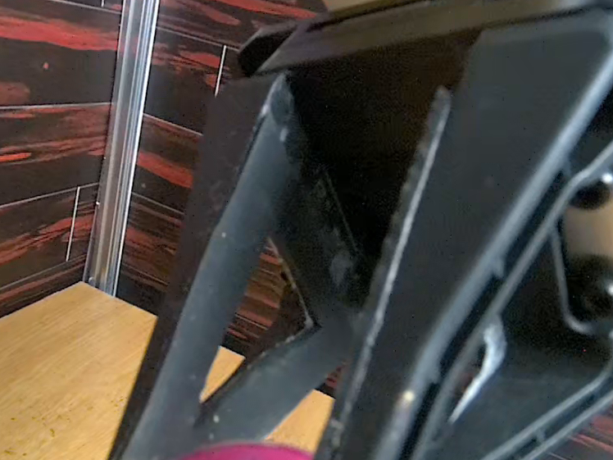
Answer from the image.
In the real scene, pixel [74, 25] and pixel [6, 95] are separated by 12.2 centimetres, point to point.
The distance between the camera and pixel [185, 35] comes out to 72.7 centimetres.
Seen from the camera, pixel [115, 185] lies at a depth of 78.3 centimetres.
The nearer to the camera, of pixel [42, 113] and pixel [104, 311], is pixel [42, 113].
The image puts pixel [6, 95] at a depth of 57.1 centimetres.
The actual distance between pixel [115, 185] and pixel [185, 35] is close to 22.2 centimetres.
